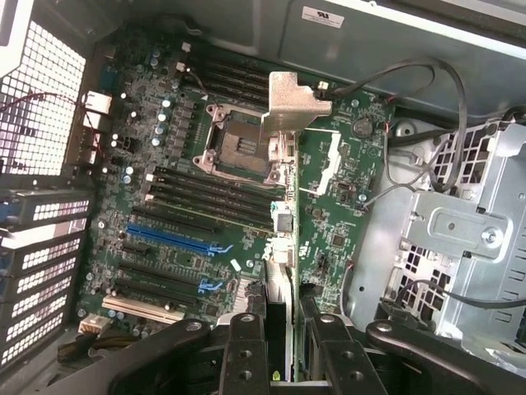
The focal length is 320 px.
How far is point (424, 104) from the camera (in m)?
0.343
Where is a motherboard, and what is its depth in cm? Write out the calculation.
Position in the image: (192, 191)
Edge pixels: (97, 172), (363, 232)
Span in pixels = √((363 − 97)² + (232 − 172)²) = 273 px
Physical span ≈ 29.2 cm
Depth = focal length × physical span / span in pixels = 320 × 29.2 / 273 = 34.2 cm
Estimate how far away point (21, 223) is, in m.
0.241
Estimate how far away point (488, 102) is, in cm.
30.1
